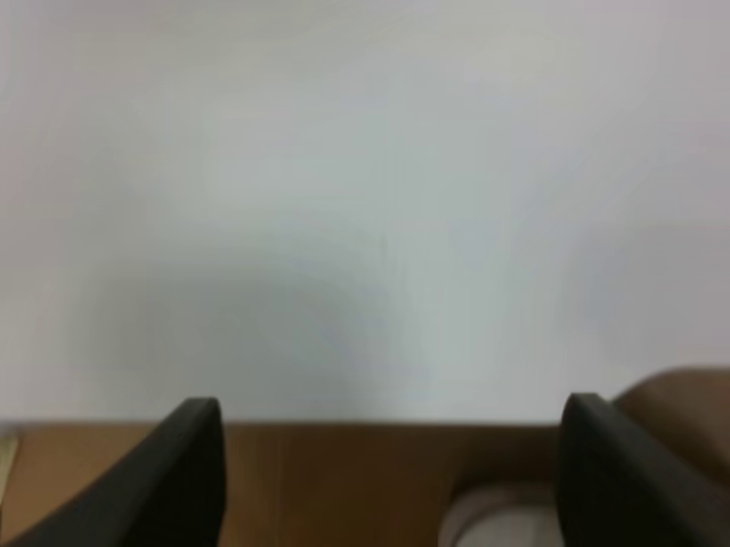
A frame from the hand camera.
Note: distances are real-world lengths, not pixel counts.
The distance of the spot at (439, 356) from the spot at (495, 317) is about 2.7cm.
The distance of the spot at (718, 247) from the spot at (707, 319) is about 2.8cm.
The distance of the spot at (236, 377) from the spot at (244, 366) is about 0.5cm.
